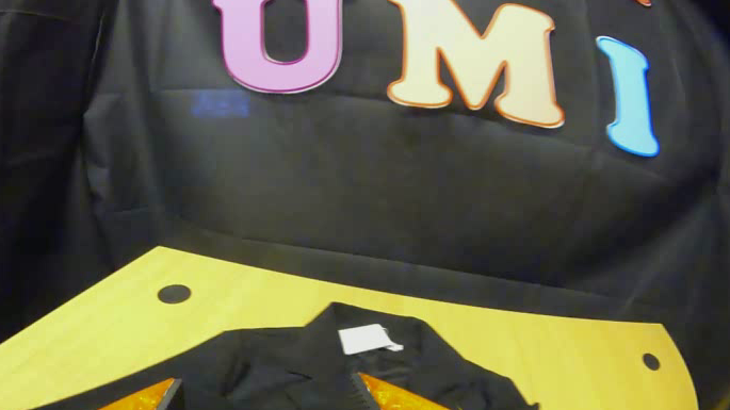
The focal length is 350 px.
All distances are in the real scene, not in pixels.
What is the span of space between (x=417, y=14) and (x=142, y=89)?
646mm

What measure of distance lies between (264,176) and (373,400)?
0.658m

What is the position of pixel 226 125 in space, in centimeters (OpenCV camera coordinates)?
(-28.1, -20.4, 69.7)

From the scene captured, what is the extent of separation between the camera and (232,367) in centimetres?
31.9

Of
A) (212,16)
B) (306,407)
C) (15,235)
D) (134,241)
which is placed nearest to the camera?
(306,407)

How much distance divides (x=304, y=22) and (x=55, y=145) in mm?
636

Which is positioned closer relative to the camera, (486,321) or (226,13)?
(486,321)

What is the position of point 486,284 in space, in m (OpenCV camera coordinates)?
(0.279, 0.183, 0.736)

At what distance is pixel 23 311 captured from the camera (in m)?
0.470

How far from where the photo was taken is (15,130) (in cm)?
43.8

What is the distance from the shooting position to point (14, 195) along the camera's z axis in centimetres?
45.9

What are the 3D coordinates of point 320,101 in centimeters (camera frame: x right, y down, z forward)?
(-7.6, -23.4, 67.2)

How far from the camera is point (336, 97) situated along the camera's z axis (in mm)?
667

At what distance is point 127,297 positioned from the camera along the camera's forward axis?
1.361ft

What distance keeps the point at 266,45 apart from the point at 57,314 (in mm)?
686

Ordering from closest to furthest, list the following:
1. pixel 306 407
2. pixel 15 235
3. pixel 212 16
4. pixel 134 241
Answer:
1. pixel 306 407
2. pixel 15 235
3. pixel 212 16
4. pixel 134 241

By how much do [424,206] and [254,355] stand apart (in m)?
0.474

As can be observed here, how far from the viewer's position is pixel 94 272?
0.723 meters

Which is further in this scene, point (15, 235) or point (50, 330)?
point (15, 235)

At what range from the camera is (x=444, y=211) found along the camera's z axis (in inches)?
27.83

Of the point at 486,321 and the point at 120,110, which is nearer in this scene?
the point at 486,321

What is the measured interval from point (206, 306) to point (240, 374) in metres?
0.161

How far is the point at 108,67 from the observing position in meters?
0.659
